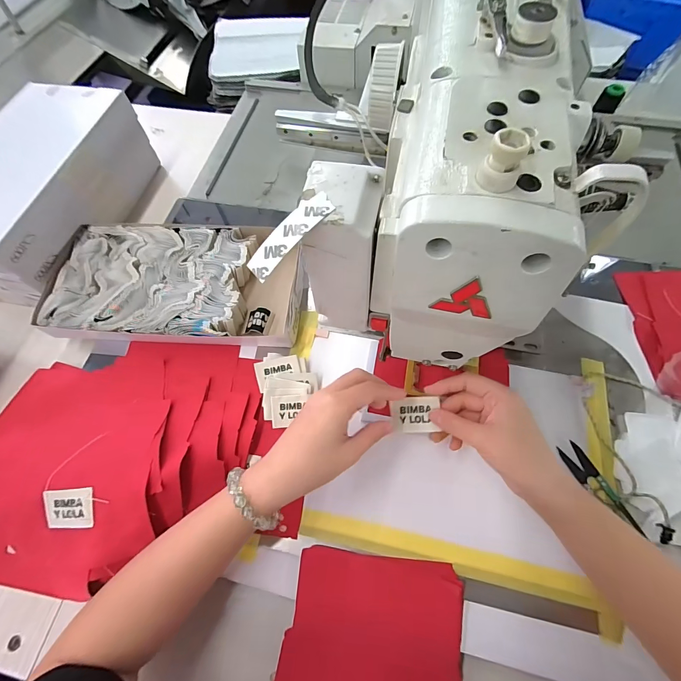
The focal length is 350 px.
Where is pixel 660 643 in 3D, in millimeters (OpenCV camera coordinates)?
(225, 213, 244)

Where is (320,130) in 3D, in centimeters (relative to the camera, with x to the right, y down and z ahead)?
(-3.1, -32.4, 53.6)

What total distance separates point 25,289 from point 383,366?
46.2 centimetres

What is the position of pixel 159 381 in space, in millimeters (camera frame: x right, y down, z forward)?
(-209, 48, 403)

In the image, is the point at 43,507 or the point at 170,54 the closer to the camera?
the point at 43,507

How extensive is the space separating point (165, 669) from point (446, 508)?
0.286 metres

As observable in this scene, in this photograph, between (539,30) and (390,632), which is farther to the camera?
(390,632)

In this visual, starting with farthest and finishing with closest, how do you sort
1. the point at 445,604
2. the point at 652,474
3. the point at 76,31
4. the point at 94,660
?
the point at 76,31 > the point at 652,474 > the point at 445,604 > the point at 94,660

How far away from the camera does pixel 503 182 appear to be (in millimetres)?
170

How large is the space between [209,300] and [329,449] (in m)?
0.247

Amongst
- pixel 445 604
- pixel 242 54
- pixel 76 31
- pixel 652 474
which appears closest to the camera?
pixel 445 604

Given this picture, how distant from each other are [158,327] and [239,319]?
93 mm

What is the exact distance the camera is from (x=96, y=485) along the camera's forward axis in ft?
1.042

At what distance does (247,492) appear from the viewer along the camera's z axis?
0.273 meters

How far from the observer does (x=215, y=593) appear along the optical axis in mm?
332

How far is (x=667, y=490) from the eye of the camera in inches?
13.40

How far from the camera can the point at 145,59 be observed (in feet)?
3.423

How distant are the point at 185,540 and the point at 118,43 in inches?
54.44

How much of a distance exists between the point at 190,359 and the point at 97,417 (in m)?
0.109

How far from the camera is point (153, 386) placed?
39.8cm

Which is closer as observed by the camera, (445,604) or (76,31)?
(445,604)

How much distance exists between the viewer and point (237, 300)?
421mm

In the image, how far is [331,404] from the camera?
0.932 ft
